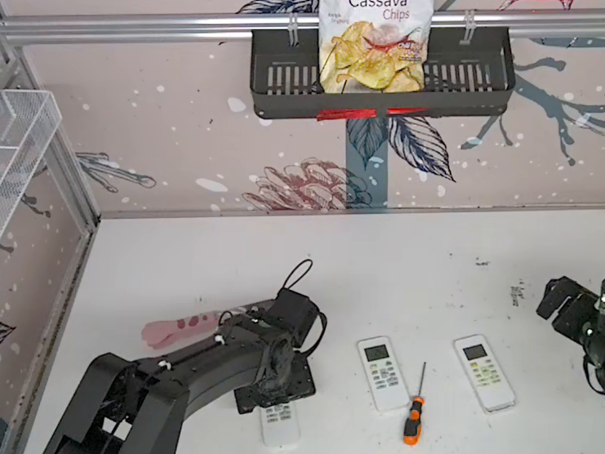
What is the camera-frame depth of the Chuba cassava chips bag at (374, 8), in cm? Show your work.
Actual span ≈ 17.3 cm
Edge pixels: (316, 4), (433, 12)
Apparent span = √((433 − 316)² + (12 − 4)²) = 117 px
Focal length ≈ 590 px
Distance = focal length × actual span / apparent span = 590 × 17.3 / 117 = 87.2 cm
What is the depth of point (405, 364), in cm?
100.5
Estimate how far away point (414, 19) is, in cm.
87.5
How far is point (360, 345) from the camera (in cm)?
101.0
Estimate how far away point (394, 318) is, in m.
1.06
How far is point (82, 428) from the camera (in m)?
0.50
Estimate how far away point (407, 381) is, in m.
0.98
